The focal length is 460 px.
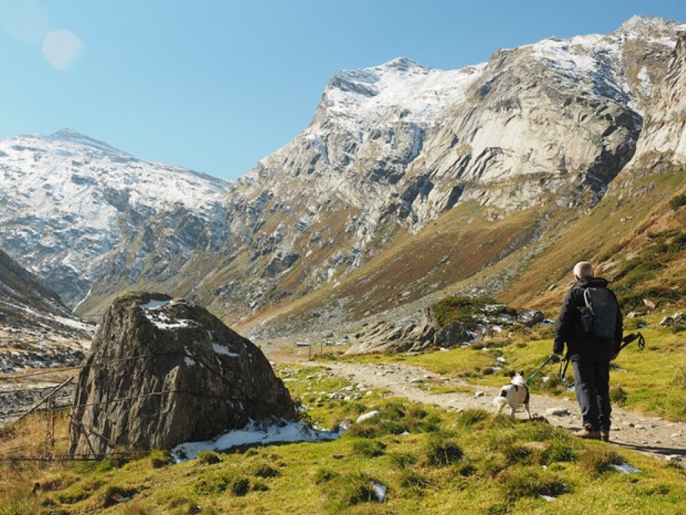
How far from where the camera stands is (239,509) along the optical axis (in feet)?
34.3

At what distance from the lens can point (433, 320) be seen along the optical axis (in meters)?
50.3

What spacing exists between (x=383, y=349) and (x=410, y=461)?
136 feet

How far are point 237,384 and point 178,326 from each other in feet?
10.5

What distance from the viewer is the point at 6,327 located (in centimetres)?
7112

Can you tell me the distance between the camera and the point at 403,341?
51.1 metres

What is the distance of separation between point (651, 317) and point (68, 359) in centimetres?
5898

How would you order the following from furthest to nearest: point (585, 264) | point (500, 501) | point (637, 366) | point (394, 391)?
point (394, 391)
point (637, 366)
point (585, 264)
point (500, 501)

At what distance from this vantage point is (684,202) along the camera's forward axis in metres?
55.1

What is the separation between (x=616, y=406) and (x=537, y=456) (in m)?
7.71

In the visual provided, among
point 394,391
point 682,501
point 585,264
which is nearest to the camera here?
point 682,501

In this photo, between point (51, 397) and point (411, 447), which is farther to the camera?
point (51, 397)

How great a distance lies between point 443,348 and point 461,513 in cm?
3622

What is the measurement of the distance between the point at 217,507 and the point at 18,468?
938cm

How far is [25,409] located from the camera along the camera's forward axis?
27.4 m

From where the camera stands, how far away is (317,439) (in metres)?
15.7

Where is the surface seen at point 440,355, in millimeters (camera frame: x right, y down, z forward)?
(7761, 7815, 36719)

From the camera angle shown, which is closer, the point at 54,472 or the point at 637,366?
the point at 54,472

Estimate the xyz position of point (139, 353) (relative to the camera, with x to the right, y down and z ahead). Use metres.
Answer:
(-7.60, 3.58, 17.17)

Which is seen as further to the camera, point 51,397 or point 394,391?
point 394,391

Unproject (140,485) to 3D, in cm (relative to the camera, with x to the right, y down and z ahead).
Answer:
(-570, 644, 1296)

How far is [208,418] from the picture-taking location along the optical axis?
651 inches

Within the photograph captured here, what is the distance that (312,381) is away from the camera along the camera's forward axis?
32.4 metres
